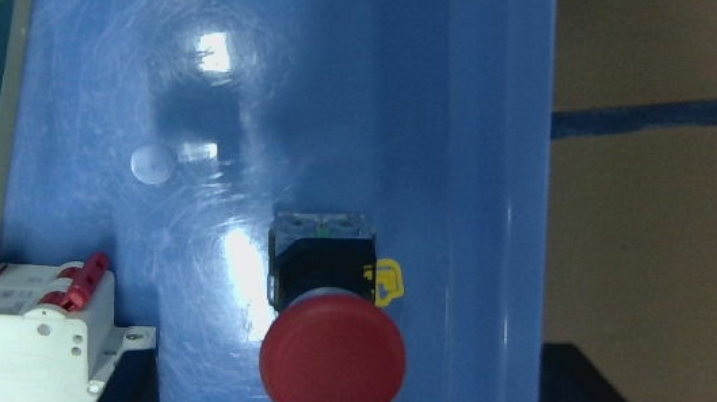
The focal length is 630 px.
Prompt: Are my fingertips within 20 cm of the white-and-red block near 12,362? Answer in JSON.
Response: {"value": true}

